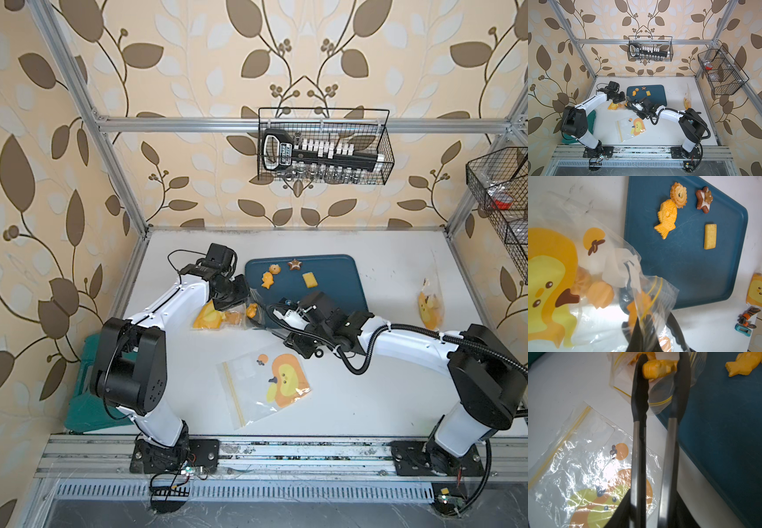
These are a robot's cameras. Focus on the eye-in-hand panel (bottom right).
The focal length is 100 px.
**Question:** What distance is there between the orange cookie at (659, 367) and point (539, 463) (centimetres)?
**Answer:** That's roughly 26.0 cm.

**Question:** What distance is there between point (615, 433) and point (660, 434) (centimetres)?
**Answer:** That's roughly 8.3 cm.

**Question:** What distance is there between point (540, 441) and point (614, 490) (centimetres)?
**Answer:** That's roughly 17.8 cm.

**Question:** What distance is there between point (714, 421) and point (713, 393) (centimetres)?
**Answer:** That's roughly 5.0 cm.

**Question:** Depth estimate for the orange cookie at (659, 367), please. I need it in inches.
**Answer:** Around 3.6 in.

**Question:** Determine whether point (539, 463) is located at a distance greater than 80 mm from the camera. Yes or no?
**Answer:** yes

